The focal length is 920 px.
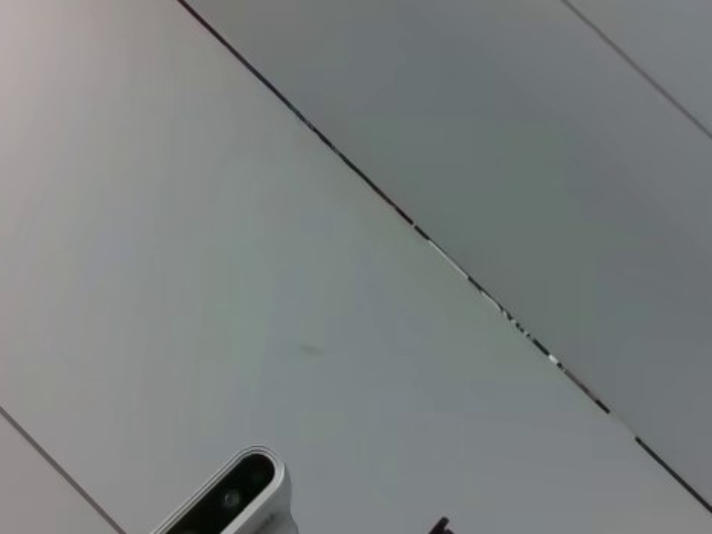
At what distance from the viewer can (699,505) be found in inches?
36.28

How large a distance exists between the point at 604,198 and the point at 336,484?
0.384 m

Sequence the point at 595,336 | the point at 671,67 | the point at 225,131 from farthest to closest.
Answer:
the point at 225,131 → the point at 595,336 → the point at 671,67

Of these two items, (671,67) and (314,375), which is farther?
(314,375)

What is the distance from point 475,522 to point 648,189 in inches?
15.67

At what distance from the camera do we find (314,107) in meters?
0.981

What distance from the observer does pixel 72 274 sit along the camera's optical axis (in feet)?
3.013

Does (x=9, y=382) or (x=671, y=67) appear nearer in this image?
(x=671, y=67)

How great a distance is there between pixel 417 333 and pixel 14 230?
0.407 meters

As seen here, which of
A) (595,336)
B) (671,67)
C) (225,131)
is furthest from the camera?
(225,131)

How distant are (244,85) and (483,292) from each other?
0.335 m

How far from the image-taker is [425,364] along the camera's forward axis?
0.932 meters

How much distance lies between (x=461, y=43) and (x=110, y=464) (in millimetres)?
499

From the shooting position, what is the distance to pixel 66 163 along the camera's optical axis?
0.948 meters

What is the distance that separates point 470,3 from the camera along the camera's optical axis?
2.243 feet

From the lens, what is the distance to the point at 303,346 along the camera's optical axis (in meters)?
0.924

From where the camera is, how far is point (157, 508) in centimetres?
86.6

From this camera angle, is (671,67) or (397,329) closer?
(671,67)

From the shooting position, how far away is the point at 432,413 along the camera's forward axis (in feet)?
3.016

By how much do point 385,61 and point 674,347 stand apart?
353mm

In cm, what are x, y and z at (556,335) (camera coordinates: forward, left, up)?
(90.7, -19.9, -6.8)

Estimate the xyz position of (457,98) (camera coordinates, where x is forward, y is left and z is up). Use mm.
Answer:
(774, -85, 142)

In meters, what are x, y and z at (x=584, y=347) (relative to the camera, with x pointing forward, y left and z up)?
(0.878, -0.221, -0.078)
